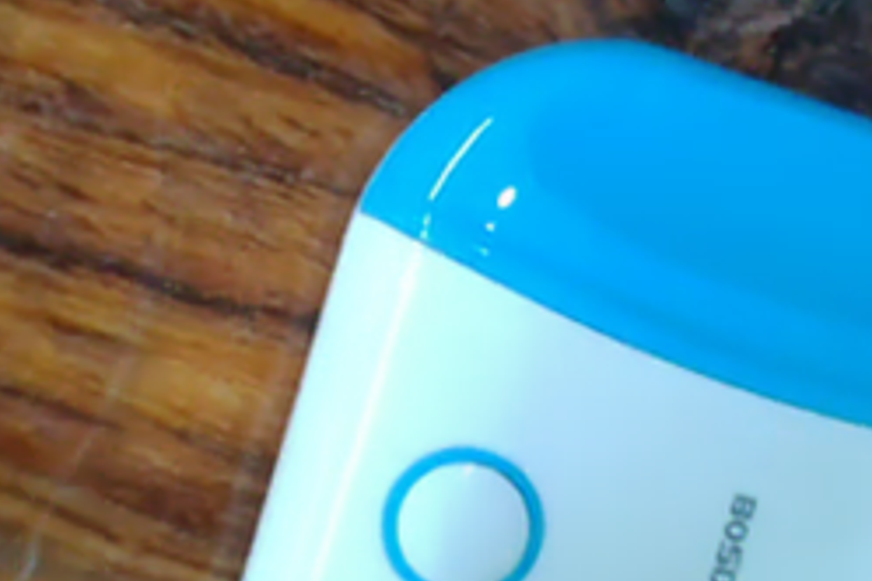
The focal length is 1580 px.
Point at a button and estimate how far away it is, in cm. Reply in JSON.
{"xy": [460, 505], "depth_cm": 25.9}
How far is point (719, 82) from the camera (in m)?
0.27
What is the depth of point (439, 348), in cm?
25.8
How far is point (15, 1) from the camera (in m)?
0.26
